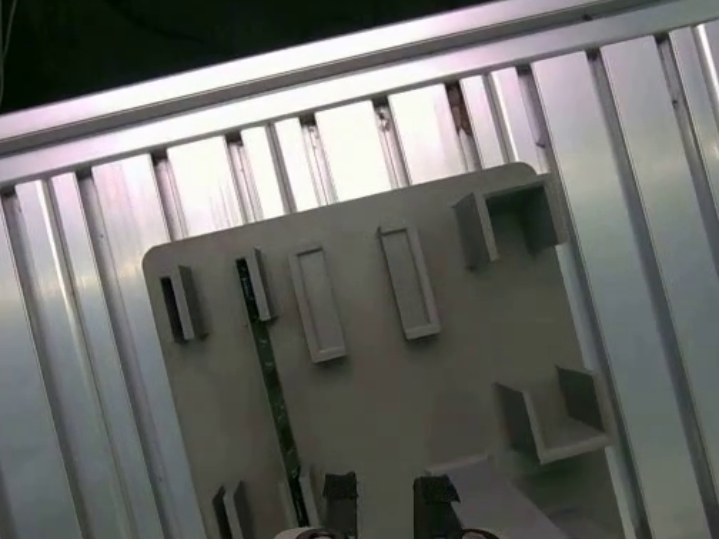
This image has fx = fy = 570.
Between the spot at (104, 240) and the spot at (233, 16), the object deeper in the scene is the spot at (233, 16).
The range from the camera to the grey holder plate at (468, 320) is 29 cm.
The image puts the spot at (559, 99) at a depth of 31 cm.
